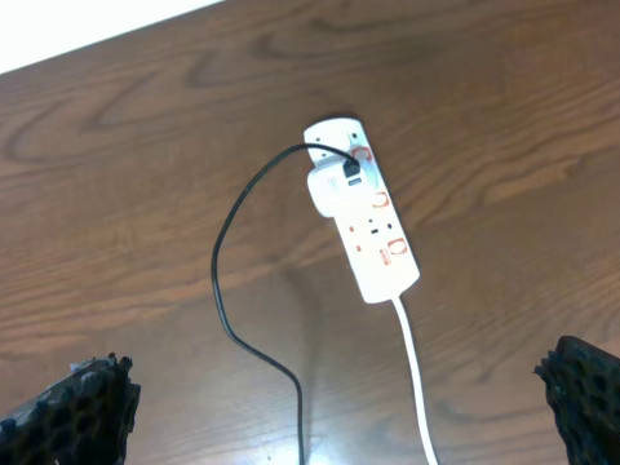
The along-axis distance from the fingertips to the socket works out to 33.2 cm.
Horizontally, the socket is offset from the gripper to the right.
